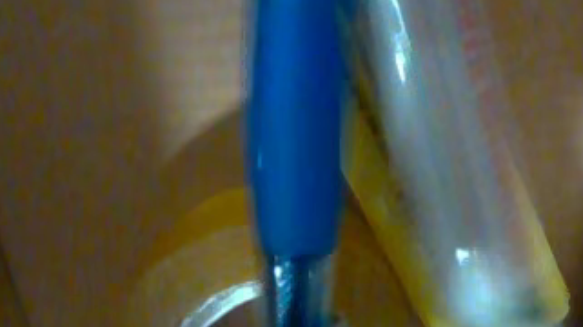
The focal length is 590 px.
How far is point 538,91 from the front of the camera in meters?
0.104

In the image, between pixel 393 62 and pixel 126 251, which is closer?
pixel 393 62

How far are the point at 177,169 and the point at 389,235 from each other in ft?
0.134

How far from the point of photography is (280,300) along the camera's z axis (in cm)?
8.3

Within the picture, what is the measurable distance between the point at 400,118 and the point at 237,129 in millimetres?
33

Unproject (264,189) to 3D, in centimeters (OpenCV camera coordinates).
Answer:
(-0.4, 0.4, 7.9)

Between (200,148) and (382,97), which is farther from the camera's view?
(200,148)

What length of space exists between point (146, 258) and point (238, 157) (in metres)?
0.028

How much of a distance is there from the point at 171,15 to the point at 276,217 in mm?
43

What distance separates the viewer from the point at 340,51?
0.077m

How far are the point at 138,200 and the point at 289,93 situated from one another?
50mm

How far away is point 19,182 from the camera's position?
0.112 m

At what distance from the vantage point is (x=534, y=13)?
100mm

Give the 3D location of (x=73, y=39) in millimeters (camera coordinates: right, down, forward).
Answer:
(-38, -21, 103)

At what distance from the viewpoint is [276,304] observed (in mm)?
83

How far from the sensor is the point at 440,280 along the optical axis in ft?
0.314

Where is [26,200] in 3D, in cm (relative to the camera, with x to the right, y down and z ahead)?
(-5.1, 0.7, 11.3)

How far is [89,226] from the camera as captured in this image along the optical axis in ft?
0.376

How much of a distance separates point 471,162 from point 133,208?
0.063 m

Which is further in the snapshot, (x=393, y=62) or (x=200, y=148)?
(x=200, y=148)

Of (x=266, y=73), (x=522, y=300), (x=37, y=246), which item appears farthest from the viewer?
(x=37, y=246)

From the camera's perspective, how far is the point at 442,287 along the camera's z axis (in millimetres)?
96

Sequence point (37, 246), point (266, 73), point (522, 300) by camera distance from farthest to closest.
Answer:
point (37, 246)
point (522, 300)
point (266, 73)
